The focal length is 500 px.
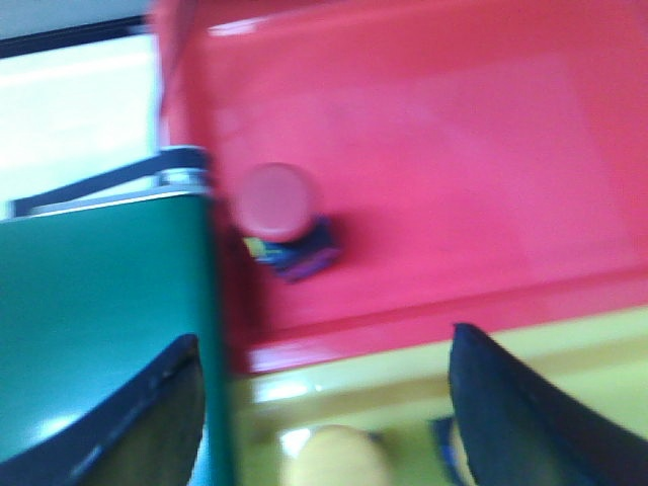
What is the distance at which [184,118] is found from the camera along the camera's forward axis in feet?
0.981

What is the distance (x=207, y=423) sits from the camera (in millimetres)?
199

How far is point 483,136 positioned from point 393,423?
0.587 ft

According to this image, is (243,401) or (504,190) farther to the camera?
(504,190)

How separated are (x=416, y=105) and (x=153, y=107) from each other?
176mm

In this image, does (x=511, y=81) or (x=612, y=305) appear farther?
(x=511, y=81)

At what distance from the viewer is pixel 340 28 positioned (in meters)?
0.349

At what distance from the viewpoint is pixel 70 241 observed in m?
0.228

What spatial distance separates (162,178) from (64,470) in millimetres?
185

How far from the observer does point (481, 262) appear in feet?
0.931

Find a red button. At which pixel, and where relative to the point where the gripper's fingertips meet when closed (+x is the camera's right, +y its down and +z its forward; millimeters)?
(281,217), offset (-20, -38, 102)

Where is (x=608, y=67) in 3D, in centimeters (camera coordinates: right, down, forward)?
(18.3, -10.4, 32.0)

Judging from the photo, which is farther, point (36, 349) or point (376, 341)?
point (376, 341)

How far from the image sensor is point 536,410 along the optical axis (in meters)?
0.077

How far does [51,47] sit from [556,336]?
0.379m

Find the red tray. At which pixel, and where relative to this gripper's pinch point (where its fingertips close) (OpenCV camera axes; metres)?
(456,152), offset (0.081, -0.081, 0.193)

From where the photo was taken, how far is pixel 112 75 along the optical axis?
351 millimetres

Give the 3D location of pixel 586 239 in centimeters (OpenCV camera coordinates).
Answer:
(15.0, 0.4, 28.3)

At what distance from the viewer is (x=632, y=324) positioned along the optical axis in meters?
0.235
